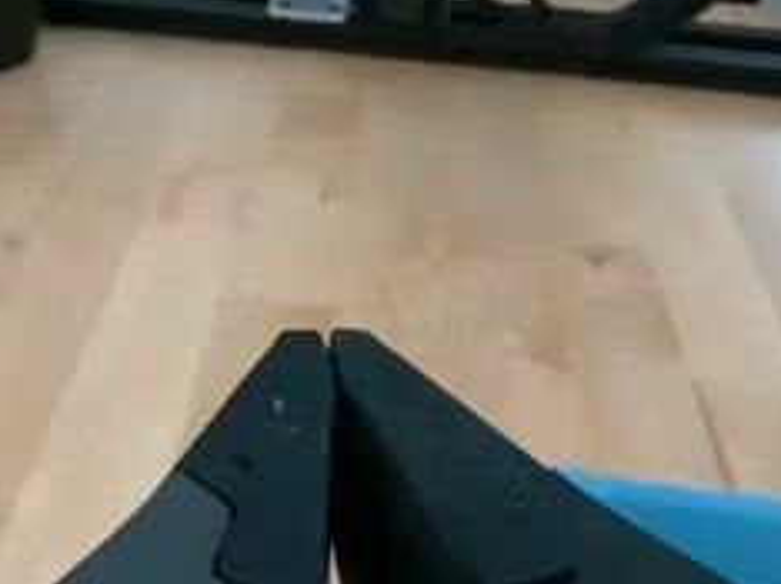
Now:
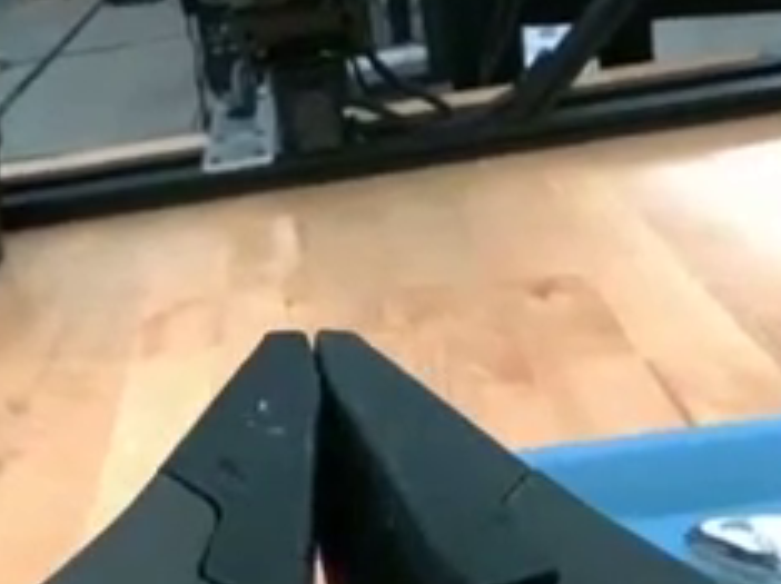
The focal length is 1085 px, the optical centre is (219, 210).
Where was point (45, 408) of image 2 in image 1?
[40, 251]
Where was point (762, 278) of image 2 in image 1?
out of view
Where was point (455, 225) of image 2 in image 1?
[522, 150]
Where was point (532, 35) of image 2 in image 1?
out of view
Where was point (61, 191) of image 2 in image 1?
out of view
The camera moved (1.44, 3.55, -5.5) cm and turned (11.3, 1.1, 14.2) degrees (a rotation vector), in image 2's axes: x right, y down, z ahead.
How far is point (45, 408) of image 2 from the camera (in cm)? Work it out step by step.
Same point in image 1: (40, 251)
Lens distortion: small
Corrected for the turn = (40, 251) rotated by (-11.3, -1.1, -14.2) degrees = (56, 516)
Disparity in y = 516 − 408 = 108 px
Pixels from centre = 516 − 210 = 306 px
Depth = (focal length × move down − pixels from centre × move ahead) ÷ disparity = (1085 × 3.55 − 306 × (-5.5)) ÷ 108 = (3851.75 − (-1683)) ÷ 108 = 5534.75 ÷ 108 = 51.2 cm
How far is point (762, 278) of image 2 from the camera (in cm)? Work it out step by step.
Same point in image 1: out of view, so can't triangulate
Depth by eye ≈ 51.4 cm
